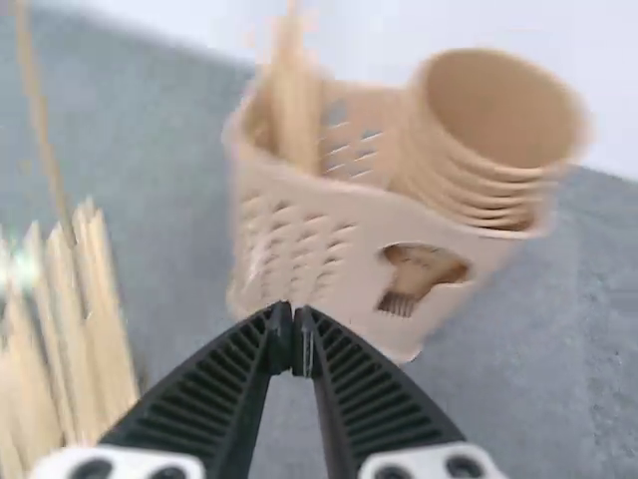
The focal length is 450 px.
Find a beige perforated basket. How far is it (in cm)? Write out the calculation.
Pixel: (317, 239)
Opposite edges: (232, 180), (508, 255)
Size in pixels = √((508 − 232)² + (255 − 180)²) = 286 px
Real size ≈ 13.3 cm
Depth = focal length × real size ÷ size in pixels = 450 × 13.3 ÷ 286 = 20.9 cm
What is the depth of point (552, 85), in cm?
19.5
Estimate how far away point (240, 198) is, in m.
0.222
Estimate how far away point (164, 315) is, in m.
0.310
